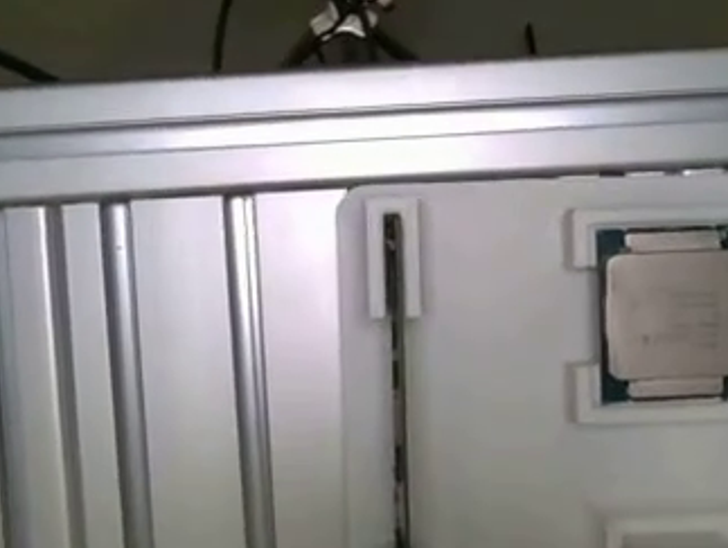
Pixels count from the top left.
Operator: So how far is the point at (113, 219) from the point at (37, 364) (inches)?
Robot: 2.1
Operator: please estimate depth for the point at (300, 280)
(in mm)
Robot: 283
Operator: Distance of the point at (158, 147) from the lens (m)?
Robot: 0.285
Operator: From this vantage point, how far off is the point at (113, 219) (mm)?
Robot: 286
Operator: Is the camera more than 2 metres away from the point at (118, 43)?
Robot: no
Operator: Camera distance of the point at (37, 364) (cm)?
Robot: 28.6
